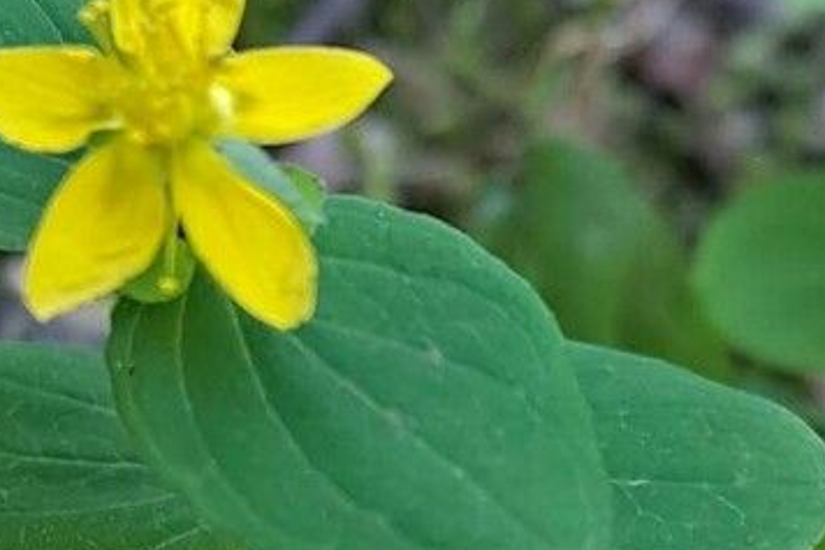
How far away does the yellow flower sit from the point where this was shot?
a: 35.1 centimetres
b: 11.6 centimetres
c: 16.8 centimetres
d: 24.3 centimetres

b

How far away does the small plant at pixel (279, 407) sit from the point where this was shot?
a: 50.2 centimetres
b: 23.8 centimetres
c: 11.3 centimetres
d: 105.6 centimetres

c

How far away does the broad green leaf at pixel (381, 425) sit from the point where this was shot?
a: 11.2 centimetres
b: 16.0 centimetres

a

